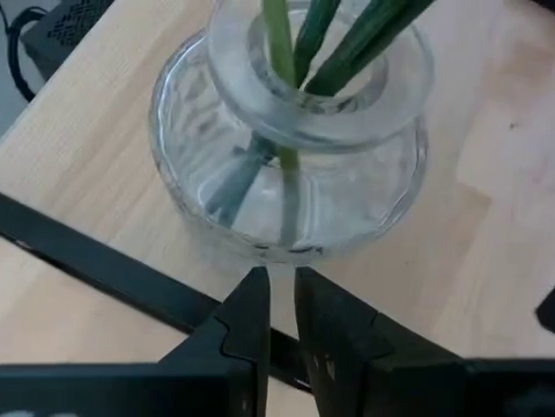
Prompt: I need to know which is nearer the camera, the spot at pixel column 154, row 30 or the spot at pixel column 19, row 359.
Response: The spot at pixel column 154, row 30.

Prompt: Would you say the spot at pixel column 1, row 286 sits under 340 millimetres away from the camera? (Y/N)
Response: Y.

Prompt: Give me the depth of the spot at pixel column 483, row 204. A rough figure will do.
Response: 370 millimetres.

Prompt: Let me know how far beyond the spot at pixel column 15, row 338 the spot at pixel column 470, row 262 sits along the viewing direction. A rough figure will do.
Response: 94 millimetres.

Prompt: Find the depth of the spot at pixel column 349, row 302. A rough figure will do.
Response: 81 millimetres.

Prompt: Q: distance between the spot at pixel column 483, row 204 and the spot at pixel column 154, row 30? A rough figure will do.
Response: 328 millimetres.

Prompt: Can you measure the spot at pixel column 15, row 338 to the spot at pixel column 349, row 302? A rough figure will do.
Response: 276 millimetres.

